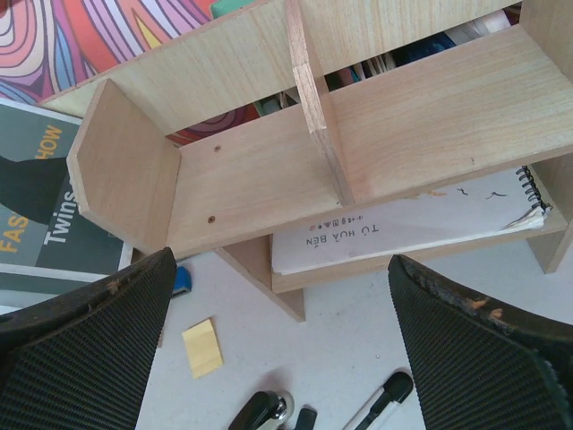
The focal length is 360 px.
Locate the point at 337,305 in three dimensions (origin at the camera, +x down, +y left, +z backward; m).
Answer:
(0.124, -0.075, -0.509)

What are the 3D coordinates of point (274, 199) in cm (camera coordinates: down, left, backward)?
(-1.8, 1.0, -32.1)

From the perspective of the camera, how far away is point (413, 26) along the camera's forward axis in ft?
1.004

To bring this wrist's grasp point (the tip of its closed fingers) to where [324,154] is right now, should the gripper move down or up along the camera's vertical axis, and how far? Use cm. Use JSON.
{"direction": "up", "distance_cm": 6.0}

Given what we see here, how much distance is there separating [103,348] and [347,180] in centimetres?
22.1

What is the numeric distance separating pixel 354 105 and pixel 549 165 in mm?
195

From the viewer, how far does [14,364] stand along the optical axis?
2.45 inches

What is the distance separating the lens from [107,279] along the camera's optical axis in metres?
0.108

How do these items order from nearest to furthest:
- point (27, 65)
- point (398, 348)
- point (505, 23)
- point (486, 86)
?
point (486, 86)
point (505, 23)
point (398, 348)
point (27, 65)

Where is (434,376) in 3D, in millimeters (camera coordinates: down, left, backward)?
(47, -45, -106)

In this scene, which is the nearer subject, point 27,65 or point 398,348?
point 398,348

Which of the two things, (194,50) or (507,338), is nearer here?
(507,338)

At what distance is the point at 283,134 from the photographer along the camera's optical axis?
14.30 inches

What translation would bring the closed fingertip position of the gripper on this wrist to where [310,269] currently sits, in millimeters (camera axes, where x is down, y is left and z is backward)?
(40, -30, -259)

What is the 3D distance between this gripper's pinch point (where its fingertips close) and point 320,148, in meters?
0.108

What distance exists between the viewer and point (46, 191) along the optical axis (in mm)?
308

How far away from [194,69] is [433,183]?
0.233 meters

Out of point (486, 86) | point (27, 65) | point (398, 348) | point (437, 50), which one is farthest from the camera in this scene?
point (27, 65)

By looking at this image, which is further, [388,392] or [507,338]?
[388,392]

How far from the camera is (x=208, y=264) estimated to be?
2.087 ft

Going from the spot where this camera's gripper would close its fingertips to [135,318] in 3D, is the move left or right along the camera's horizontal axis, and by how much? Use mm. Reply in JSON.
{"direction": "left", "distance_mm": 46}

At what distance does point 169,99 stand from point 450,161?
26.6 cm

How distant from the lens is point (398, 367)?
438 millimetres

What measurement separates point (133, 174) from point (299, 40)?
191 millimetres

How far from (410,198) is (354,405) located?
26.1 cm

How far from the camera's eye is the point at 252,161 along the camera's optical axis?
359 mm

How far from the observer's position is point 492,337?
77mm
